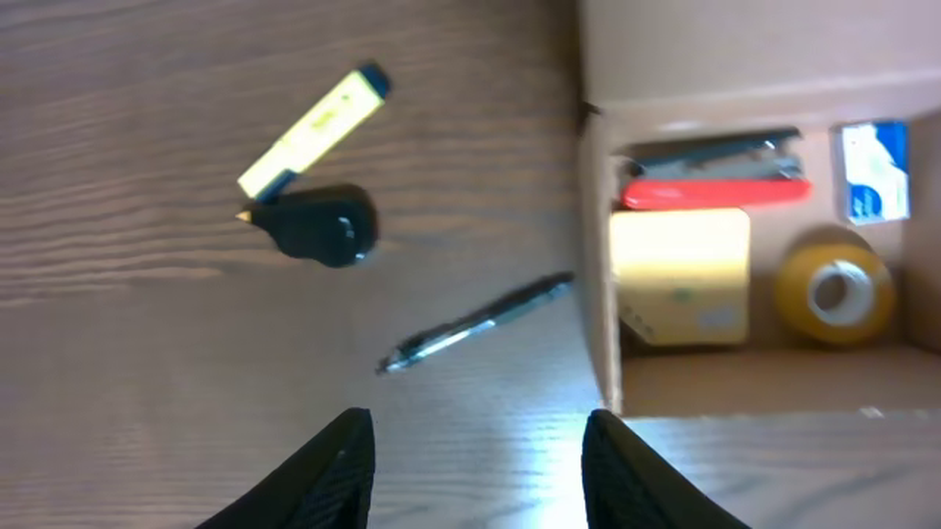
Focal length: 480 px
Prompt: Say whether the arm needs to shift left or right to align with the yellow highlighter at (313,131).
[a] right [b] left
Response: [b] left

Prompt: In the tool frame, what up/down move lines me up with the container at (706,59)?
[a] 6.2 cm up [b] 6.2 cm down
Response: [a] 6.2 cm up

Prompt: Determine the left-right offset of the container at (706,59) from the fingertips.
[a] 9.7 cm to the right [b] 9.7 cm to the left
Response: [a] 9.7 cm to the right

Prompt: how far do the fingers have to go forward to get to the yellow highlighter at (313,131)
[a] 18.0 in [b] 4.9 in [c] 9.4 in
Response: [c] 9.4 in

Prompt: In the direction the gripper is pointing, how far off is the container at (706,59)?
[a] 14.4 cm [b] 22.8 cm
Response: [a] 14.4 cm

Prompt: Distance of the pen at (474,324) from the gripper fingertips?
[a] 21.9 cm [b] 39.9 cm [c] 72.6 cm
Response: [a] 21.9 cm

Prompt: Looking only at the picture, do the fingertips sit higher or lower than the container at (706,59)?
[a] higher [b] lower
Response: [b] lower

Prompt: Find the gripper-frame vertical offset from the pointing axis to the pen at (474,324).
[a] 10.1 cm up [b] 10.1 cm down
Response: [b] 10.1 cm down

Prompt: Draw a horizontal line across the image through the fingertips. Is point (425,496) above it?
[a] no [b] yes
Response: [a] no

